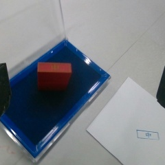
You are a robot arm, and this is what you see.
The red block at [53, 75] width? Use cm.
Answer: 3 cm
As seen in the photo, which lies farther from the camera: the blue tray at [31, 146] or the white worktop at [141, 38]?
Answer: the white worktop
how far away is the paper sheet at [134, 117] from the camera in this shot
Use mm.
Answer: 196 mm
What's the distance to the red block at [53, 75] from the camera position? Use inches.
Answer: 6 in
